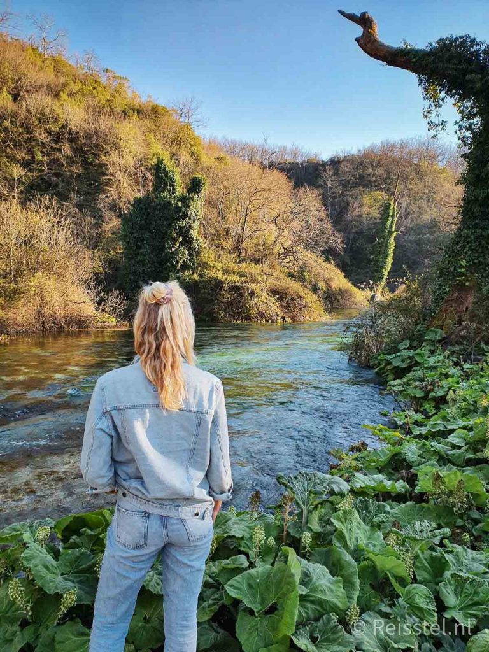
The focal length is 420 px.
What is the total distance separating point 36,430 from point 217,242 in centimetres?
2305

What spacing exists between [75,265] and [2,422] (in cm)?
1309

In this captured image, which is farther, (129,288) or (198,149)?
(198,149)

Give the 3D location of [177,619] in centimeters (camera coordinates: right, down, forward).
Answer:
(-29, 127, 182)

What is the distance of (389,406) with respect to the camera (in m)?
7.98

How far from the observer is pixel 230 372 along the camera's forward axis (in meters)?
10.7

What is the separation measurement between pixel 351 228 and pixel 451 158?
1637 cm

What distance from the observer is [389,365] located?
10508mm

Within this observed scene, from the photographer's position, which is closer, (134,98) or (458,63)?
(458,63)

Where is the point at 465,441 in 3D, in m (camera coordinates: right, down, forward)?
(2.16, 1.13, 4.11)

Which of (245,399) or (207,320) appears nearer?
(245,399)

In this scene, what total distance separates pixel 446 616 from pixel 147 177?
31927mm

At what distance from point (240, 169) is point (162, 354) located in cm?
3277

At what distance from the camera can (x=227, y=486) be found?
2016 mm

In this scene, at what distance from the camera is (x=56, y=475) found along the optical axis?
16.2 ft

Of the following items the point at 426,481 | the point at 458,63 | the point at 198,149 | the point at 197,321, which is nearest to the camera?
the point at 426,481

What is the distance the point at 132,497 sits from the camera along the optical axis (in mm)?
1854

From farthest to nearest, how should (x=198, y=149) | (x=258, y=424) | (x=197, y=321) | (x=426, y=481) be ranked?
(x=198, y=149) > (x=197, y=321) > (x=258, y=424) > (x=426, y=481)

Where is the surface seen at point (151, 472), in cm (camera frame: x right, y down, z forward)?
(-40, 63, 181)

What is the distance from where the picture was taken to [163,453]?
1859mm

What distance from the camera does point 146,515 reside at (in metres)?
1.82

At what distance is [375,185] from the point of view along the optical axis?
4869 cm

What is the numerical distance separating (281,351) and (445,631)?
1202 cm
